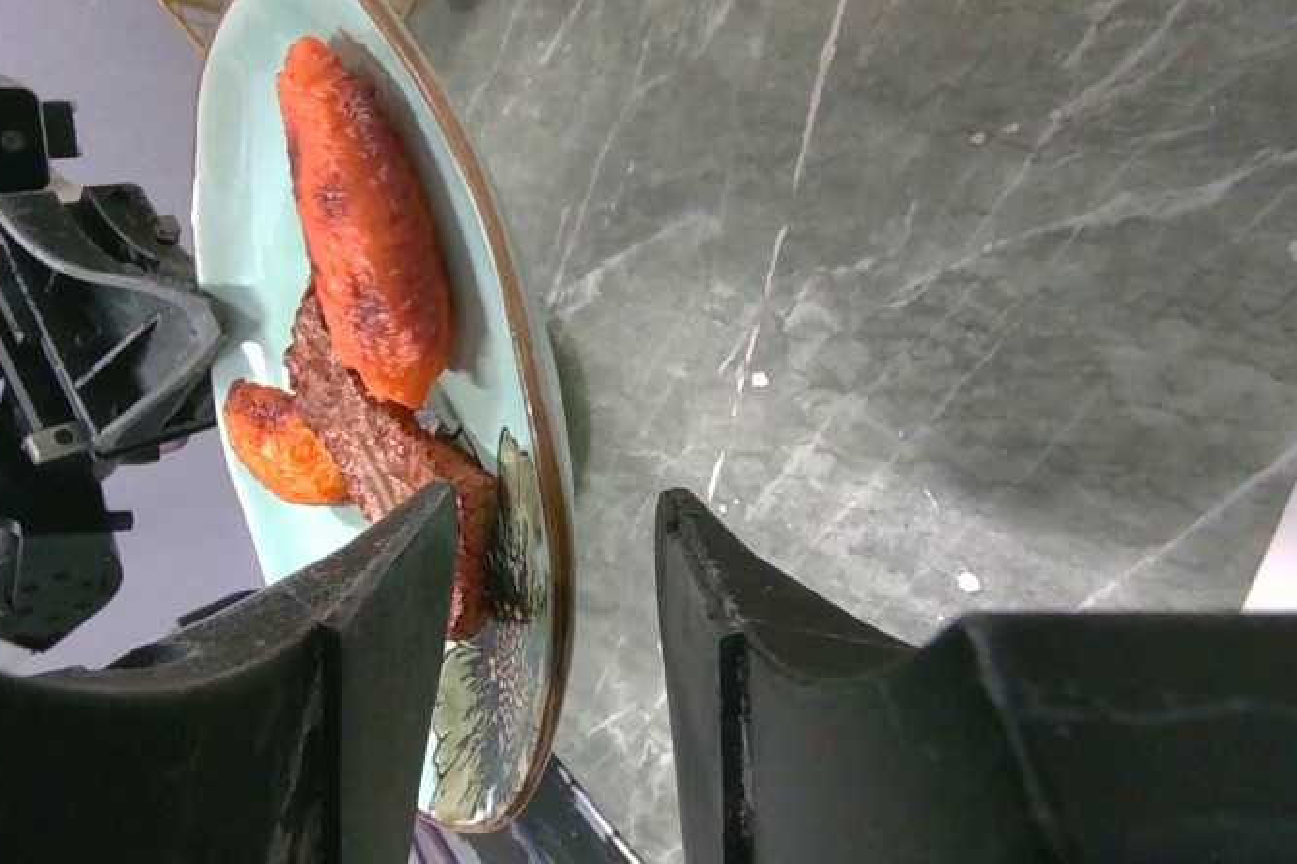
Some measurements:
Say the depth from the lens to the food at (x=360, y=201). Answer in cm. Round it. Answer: 15 centimetres.
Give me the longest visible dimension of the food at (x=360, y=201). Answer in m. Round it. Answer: 0.07 metres.
